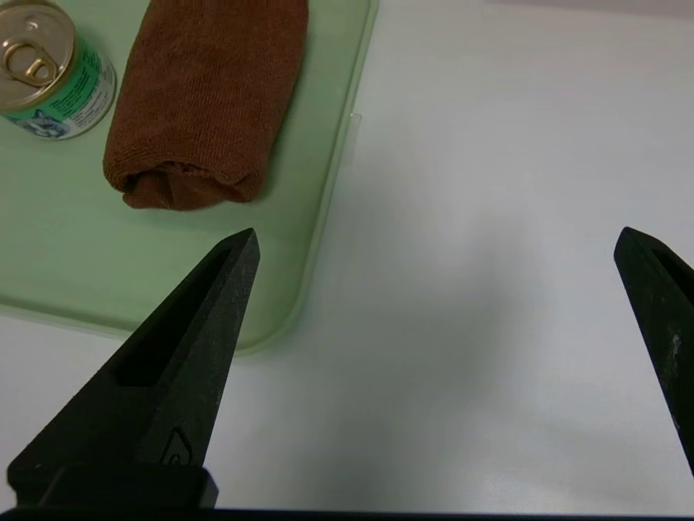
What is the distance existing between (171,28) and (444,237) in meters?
0.156

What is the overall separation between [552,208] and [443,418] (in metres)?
0.115

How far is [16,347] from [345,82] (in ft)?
0.726

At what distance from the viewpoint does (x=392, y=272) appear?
0.757 feet

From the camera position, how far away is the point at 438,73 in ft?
0.839

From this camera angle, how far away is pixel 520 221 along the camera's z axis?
0.226 metres

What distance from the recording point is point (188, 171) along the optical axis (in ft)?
0.719

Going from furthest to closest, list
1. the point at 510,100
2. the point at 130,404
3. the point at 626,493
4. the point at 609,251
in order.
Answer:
the point at 510,100
the point at 609,251
the point at 626,493
the point at 130,404

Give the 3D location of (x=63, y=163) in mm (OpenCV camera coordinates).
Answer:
(-158, -55, 280)

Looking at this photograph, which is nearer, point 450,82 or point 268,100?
point 268,100

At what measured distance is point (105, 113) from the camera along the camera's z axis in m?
0.283

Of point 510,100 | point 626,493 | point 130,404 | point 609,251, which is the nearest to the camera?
point 130,404

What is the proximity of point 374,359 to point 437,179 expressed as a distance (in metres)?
0.096

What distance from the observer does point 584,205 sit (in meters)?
0.222

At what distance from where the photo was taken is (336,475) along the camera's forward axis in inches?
8.32

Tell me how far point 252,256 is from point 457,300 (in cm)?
12.9

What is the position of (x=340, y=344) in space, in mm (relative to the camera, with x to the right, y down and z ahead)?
(-2, 40, 226)

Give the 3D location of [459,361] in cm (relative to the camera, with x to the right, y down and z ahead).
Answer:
(5.3, 4.7, 21.4)

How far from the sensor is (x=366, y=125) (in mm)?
255

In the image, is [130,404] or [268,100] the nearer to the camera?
[130,404]

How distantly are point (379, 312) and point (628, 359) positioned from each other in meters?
0.117

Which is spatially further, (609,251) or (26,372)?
(26,372)

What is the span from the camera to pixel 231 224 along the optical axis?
0.823 ft
